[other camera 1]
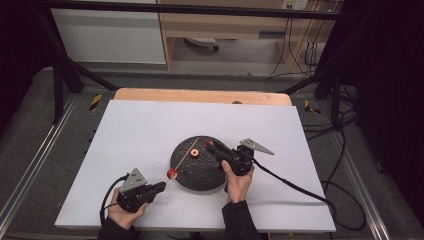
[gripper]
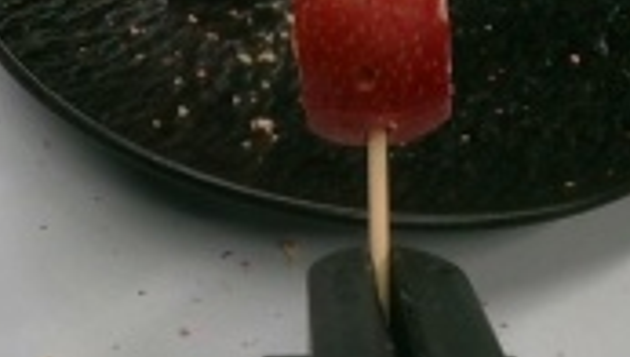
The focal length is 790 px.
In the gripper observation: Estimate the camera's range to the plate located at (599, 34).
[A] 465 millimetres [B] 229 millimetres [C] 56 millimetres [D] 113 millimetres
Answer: B
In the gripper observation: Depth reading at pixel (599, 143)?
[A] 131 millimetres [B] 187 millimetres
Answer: B
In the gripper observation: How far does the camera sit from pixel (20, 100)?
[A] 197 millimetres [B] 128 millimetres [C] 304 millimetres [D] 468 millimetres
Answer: A
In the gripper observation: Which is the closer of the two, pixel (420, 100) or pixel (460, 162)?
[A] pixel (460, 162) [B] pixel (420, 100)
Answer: B
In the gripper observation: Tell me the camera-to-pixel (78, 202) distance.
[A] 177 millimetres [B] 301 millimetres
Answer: A
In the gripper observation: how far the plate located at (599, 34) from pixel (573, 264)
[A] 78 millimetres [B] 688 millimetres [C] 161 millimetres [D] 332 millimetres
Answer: A
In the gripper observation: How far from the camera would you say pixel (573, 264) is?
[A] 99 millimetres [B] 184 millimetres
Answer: B
